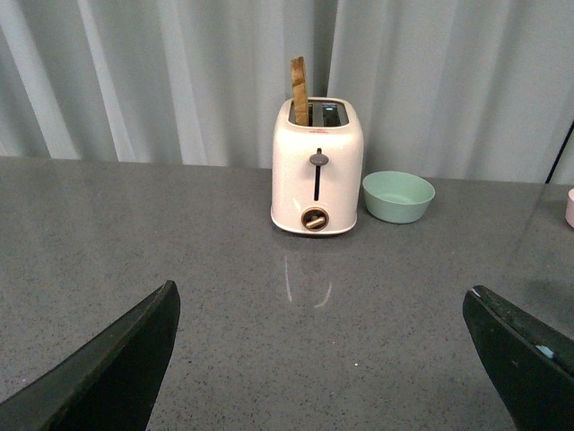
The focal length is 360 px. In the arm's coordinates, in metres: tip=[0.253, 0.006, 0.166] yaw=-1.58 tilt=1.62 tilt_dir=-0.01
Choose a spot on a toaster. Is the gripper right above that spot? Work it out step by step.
Toaster: at (317, 166)
Going straight down, the gripper lands: below the picture
Error right in the picture: about 0.035 m
Error up in the picture: about 0.371 m
Picture right, in the arm's axes = (cos(yaw), sin(yaw)) = (cos(-1.58), sin(-1.58)) = (-0.009, -1.000)
Picture up, in the arm's axes = (-sin(yaw), cos(yaw)) = (1.000, -0.009)
Move = error right * picture right + error up * picture up = 0.035 * (-0.009, -1.000) + 0.371 * (1.000, -0.009) = (0.371, -0.038) m
Target = tip + move = (0.253, 0.006) + (0.371, -0.038) = (0.624, -0.032) m
Length of the move = sqrt(0.371^2 + (-0.038)^2) = 0.373 m
Lined up (within 0.02 m)? 0.373 >= 0.02, so no
